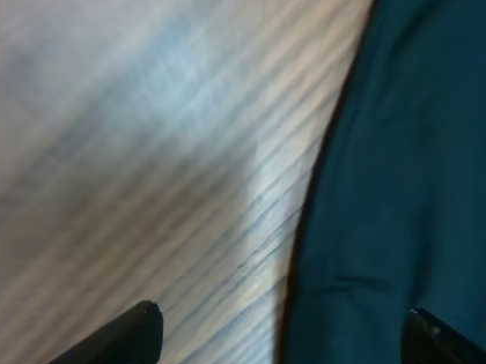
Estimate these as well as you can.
Question: Find the left/right offset of the cloth near (477, 222) relative to the tips of the gripper. (in mm) Reply in plain English.
Answer: Laterally, the cloth near (477, 222) lies away from the gripper tips by 98 mm right.

Question: Would the gripper still be short of the cloth near (477, 222) after advancing 68 mm in the direction it points?
Answer: yes

